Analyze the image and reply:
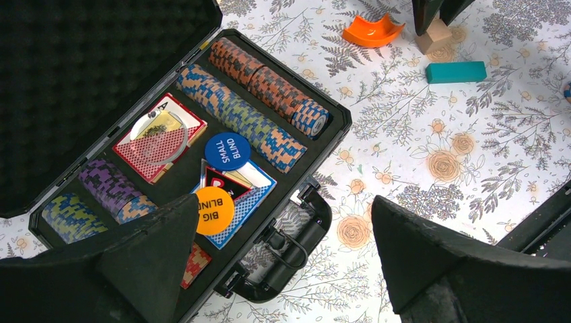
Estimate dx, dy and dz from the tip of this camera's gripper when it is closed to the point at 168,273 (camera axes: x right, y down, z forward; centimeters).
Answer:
(-4.4, 2.4, -3.7)

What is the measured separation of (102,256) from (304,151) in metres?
0.259

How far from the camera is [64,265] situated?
61 mm

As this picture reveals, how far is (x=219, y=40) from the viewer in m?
0.357

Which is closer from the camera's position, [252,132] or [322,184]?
[252,132]

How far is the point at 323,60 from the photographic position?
0.419 m

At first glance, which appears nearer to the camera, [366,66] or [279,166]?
[279,166]

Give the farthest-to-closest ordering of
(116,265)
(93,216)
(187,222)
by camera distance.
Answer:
1. (93,216)
2. (187,222)
3. (116,265)

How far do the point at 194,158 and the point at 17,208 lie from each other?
19.4 cm

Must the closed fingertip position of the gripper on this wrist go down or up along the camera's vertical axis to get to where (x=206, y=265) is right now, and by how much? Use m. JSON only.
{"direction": "down", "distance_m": 0.084}

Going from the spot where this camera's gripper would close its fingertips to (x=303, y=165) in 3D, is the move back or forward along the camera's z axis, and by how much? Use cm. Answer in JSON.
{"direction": "forward", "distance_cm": 17.1}

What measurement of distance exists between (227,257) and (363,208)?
174 mm

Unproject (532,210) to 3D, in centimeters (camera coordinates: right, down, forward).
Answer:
(30.4, 5.7, 35.4)

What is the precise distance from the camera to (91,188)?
0.309m

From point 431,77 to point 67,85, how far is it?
0.439 meters

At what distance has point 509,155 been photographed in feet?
1.225

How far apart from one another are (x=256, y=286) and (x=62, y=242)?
0.212 m

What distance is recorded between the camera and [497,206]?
357mm

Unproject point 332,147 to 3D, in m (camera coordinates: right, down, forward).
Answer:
(0.053, -0.020, 0.338)

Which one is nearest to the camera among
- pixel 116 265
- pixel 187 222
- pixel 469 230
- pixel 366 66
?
pixel 116 265

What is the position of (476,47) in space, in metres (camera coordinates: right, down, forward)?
(0.276, -0.171, 0.418)

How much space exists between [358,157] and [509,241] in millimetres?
206

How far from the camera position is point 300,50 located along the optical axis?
0.425 meters

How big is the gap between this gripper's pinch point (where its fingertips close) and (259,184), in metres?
0.159

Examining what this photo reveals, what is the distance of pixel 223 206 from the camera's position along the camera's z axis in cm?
28.9

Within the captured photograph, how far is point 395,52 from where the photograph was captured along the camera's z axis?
0.419 m

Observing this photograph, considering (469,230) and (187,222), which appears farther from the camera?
(469,230)
